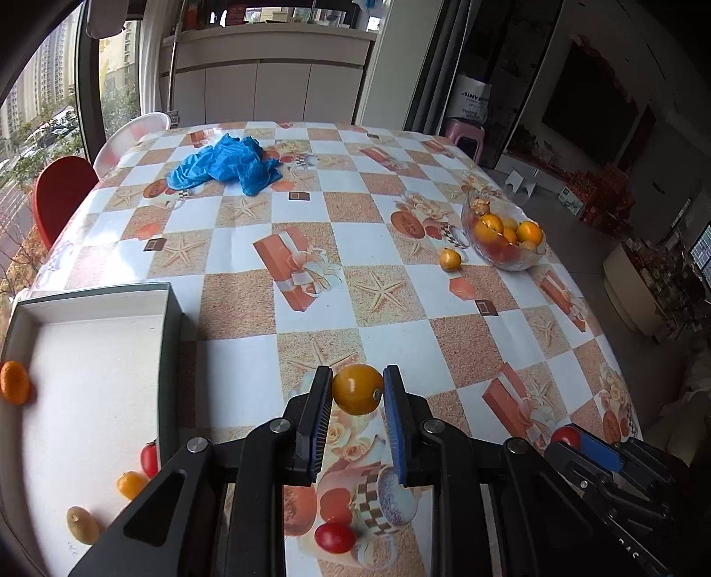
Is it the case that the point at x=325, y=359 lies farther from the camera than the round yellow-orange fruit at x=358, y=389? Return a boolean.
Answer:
true
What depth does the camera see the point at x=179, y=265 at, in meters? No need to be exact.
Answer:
approximately 0.21 meters
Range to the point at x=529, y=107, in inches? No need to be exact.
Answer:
approximately 64 inches
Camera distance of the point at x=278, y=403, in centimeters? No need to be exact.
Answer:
approximately 17 centimeters
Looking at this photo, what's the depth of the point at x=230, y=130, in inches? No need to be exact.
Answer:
approximately 17 inches
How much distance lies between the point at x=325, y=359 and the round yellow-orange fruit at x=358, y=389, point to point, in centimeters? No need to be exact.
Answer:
approximately 8 centimeters
